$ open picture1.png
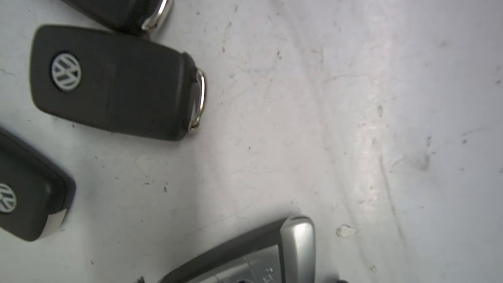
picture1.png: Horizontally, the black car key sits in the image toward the left.
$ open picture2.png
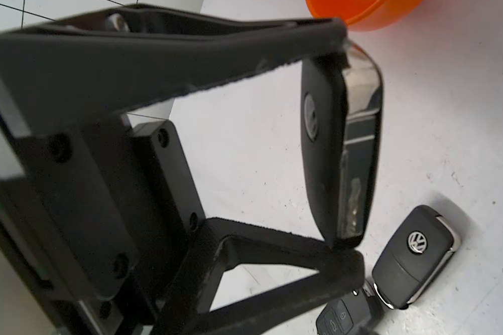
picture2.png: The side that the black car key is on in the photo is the right.
